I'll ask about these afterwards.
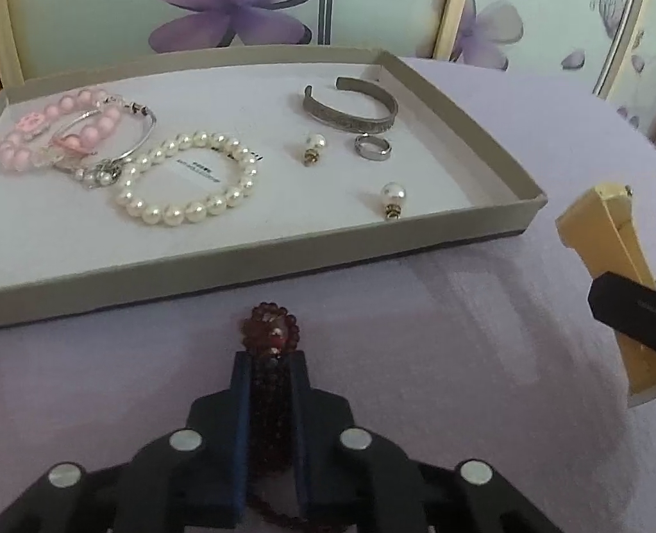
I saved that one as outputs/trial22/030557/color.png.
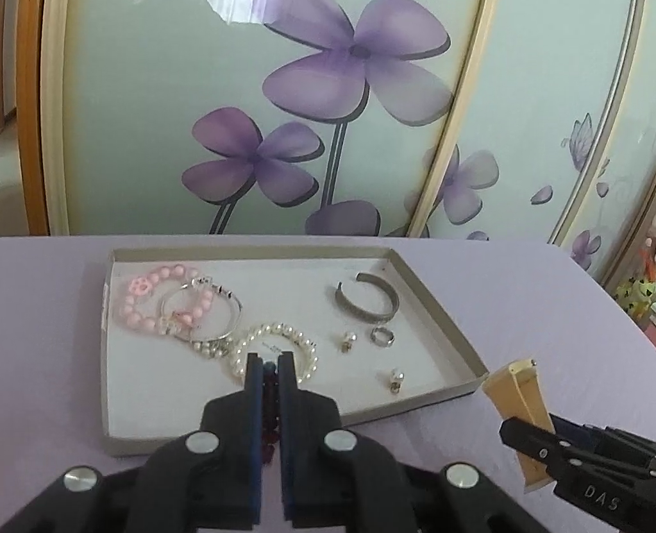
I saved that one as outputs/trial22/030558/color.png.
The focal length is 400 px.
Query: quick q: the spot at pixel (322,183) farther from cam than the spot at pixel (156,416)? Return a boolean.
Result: true
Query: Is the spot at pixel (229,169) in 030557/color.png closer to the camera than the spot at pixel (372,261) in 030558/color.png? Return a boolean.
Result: true
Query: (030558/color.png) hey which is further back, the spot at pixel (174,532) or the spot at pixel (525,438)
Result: spot at pixel (525,438)
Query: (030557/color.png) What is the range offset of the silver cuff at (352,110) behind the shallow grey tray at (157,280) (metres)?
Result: 0.129
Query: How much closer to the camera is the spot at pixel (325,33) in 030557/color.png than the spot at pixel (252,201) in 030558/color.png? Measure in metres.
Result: 0.157
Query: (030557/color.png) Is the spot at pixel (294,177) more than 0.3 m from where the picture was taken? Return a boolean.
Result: false
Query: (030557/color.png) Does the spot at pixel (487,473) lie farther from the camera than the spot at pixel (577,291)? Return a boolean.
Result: false
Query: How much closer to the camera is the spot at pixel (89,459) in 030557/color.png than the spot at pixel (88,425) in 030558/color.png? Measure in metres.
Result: 0.109
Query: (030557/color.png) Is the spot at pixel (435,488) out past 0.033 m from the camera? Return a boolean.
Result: true
